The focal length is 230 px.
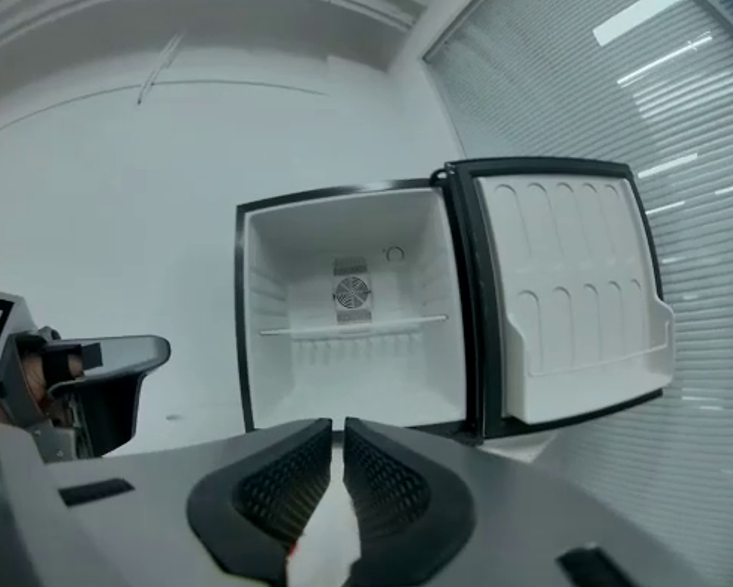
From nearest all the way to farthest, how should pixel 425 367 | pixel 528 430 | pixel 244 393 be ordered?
pixel 528 430
pixel 244 393
pixel 425 367

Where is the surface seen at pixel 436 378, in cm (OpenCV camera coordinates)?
(15.4, 18.2, 46.9)

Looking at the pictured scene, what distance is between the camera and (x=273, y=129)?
0.817 metres

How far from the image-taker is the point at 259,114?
2.644 ft

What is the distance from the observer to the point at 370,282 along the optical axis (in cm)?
58.9

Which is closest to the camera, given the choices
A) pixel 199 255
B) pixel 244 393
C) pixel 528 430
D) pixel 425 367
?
pixel 528 430

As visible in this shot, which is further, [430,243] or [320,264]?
[320,264]

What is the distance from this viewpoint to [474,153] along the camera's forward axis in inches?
33.86

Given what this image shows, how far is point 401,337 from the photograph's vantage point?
1.868 ft

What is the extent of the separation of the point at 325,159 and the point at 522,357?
96.3 centimetres

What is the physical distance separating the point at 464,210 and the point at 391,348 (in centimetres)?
36.2

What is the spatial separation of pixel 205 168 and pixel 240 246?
598 millimetres

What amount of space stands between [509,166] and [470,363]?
0.335 meters

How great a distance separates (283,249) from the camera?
1.802ft

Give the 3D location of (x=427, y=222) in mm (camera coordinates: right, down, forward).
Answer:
(127, -148, 464)

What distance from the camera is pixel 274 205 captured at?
399 mm

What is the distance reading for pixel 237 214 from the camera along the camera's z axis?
0.400 metres

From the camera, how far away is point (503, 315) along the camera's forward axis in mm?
305

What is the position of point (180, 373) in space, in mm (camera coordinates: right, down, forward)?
(-565, 241, 529)

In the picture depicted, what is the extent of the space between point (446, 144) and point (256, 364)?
1132mm

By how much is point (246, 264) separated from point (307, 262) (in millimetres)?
223

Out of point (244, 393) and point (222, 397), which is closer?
point (244, 393)

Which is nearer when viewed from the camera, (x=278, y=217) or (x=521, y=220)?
(x=521, y=220)
